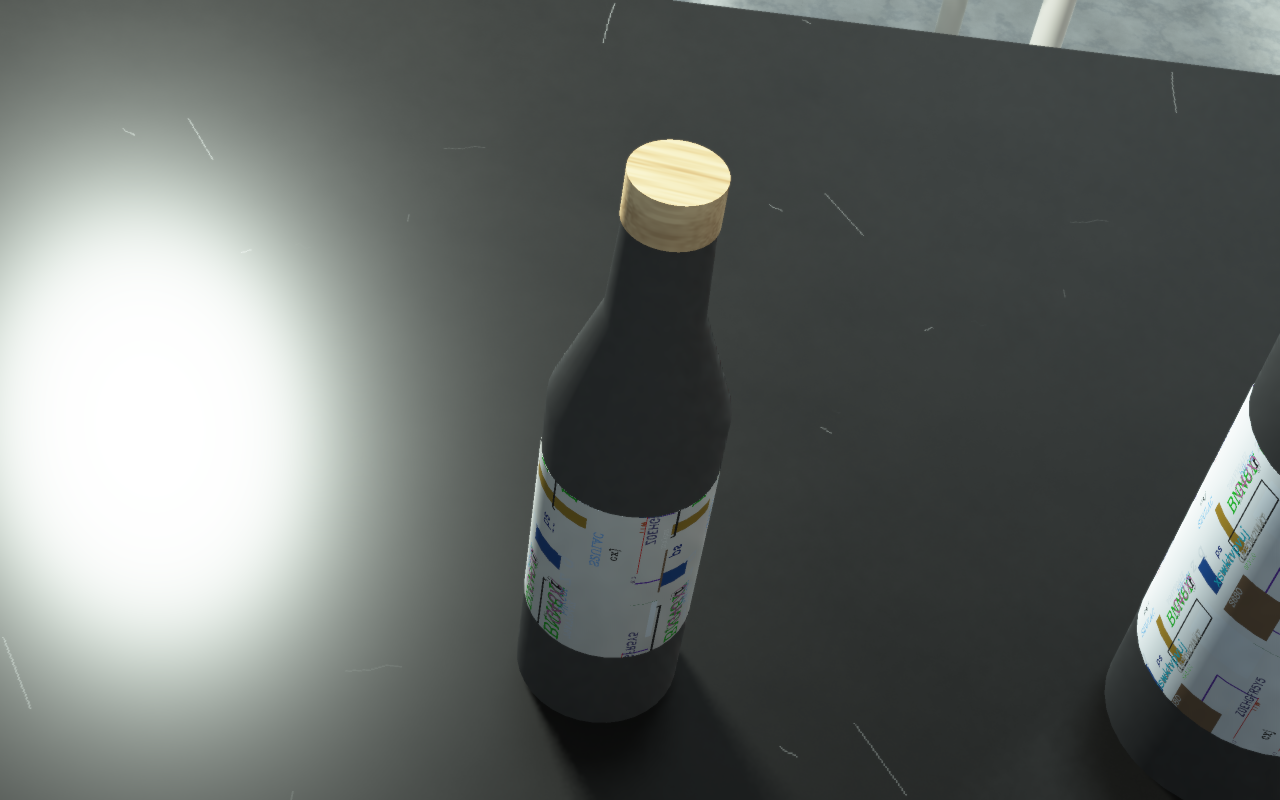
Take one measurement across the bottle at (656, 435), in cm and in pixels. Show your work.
True size ~ 5.8 cm
Opposite edges: (544, 411), (724, 450)
Size in pixels = sqrt((724 - 544)**2 + (450 - 411)**2) = 184 px
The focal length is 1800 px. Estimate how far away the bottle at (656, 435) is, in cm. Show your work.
Depth = focal length * true size / size in pixels = 1800 * 5.8 / 184 = 56.7 cm
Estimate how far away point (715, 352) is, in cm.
55.9
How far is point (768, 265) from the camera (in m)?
0.843
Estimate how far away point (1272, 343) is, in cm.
84.7
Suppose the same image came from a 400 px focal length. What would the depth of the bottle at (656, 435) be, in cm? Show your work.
Depth = focal length * true size / size in pixels = 400 * 5.8 / 184 = 12.6 cm
